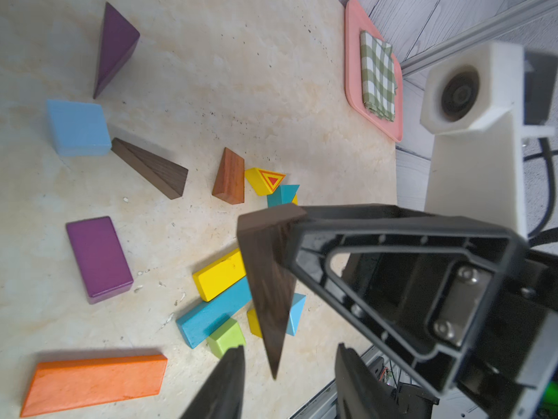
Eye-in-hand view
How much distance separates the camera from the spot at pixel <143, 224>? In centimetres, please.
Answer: 22.3
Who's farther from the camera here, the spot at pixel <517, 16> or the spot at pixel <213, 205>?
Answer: spot at pixel <517, 16>
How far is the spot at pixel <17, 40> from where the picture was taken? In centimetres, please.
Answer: 17.7
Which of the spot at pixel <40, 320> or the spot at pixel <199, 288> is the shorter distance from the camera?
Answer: spot at pixel <40, 320>
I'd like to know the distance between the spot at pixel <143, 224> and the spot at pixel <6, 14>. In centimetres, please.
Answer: 16.0
